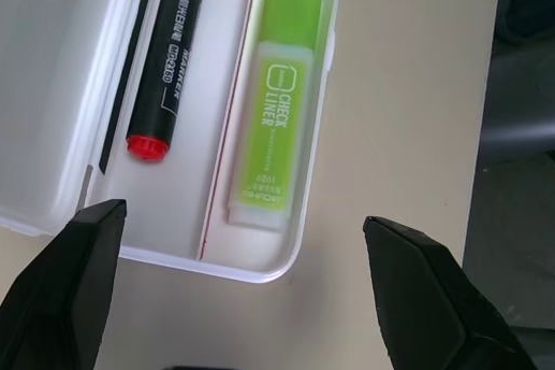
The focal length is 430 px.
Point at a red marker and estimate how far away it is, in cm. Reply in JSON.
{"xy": [158, 99], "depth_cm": 16.9}
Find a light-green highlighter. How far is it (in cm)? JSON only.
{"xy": [263, 189], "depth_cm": 16.4}
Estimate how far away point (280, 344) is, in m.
0.160
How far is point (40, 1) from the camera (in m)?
0.124
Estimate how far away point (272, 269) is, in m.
0.165
